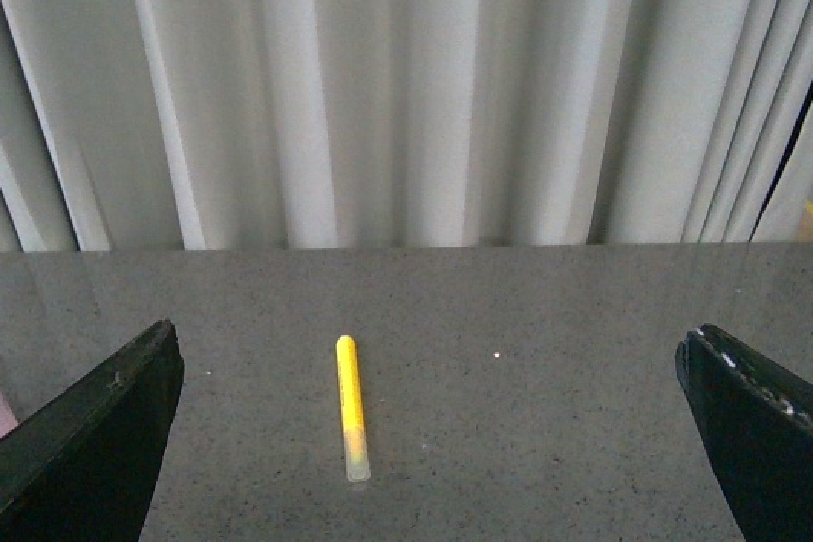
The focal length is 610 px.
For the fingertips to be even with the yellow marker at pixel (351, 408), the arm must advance 10in.
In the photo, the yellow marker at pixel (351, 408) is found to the left of the gripper.
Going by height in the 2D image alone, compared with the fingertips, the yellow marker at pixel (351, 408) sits lower.
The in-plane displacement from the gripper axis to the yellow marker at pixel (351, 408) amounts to 1in left and 11in down.
